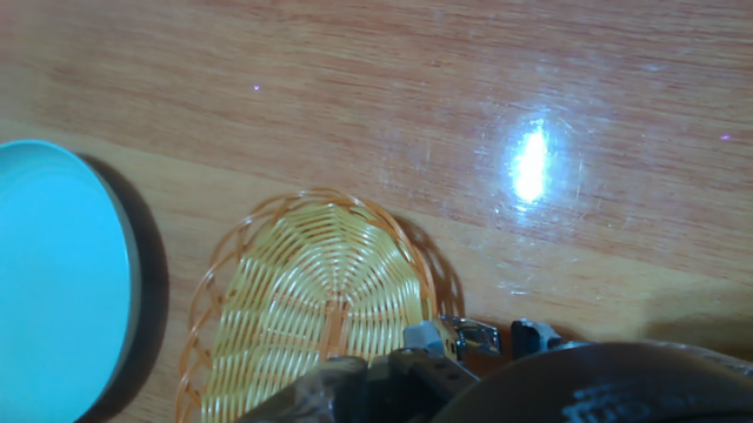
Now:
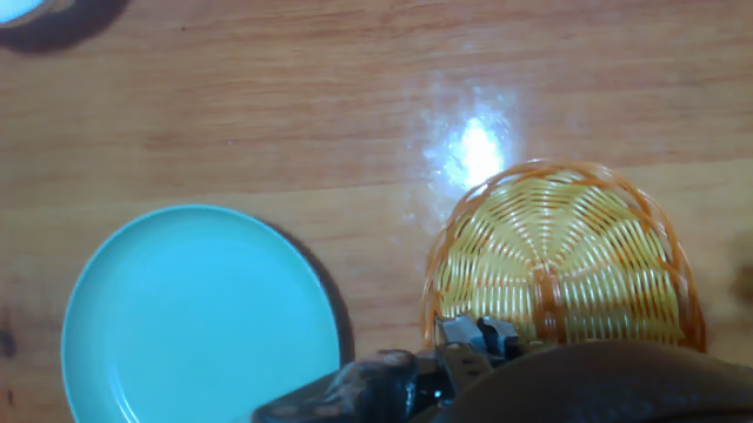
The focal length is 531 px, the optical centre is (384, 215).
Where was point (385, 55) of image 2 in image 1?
[265, 39]
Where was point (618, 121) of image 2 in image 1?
[461, 169]
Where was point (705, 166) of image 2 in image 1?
[534, 243]
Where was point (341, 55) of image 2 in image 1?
[227, 28]
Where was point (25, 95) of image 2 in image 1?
out of view
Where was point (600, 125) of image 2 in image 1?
[443, 168]
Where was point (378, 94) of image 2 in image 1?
[249, 77]
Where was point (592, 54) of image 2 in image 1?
[457, 89]
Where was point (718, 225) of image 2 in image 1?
[527, 311]
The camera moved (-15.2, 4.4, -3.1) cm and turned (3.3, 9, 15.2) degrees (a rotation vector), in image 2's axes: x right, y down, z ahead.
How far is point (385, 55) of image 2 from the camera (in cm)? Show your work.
In image 1: (265, 39)
Lens distortion: small
Corrected for the turn = (265, 39) rotated by (-3.3, -9, -15.2) degrees = (136, 113)
Disparity in x = 136 − 385 = -249 px
Pixels from centre = 136 − 384 = -248 px
Depth = (focal length × move right − pixels from centre × move ahead) / disparity = (531 × (-15.2) − (-248) × (-3.1)) / (-249) = (-8071.2 − 768.8) / (-249) = -8840 / (-249) = 35.5 cm
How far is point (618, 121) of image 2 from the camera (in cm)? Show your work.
In image 1: (461, 169)
Lens distortion: small
Corrected for the turn = (461, 169) rotated by (-3.3, -9, -15.2) degrees = (367, 192)
Disparity in x = 367 − 618 = -251 px
Pixels from centre = 367 − 384 = -17 px
Depth = (focal length × move right − pixels from centre × move ahead) / disparity = (531 × (-15.2) − (-17) × (-3.1)) / (-251) = (-8071.2 − 52.7) / (-251) = -8123.9 / (-251) = 32.4 cm
